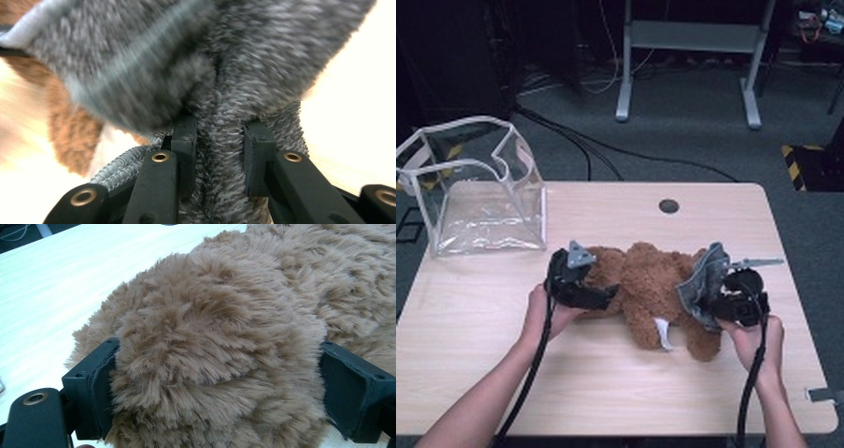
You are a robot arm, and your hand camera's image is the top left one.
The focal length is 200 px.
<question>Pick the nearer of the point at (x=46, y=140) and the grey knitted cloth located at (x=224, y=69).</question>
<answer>the grey knitted cloth located at (x=224, y=69)</answer>
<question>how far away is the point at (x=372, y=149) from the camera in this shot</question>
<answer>about 15.8 centimeters</answer>
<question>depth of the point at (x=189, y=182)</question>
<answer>about 7.8 centimeters</answer>
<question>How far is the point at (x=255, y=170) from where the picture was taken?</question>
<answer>about 7.7 centimeters</answer>
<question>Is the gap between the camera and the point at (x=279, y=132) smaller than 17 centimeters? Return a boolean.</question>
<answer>true</answer>
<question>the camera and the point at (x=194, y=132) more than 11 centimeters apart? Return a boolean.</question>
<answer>false</answer>
